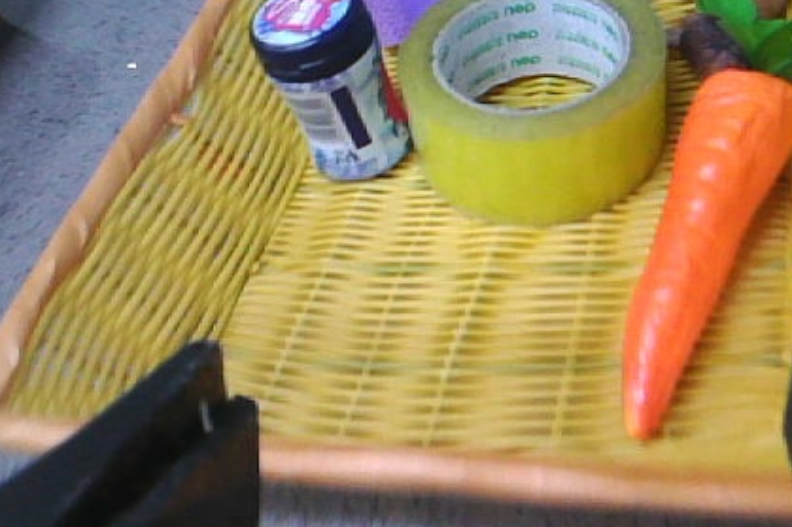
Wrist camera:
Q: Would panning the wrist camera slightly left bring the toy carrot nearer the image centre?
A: No
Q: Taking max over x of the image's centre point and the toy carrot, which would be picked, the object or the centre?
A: The object
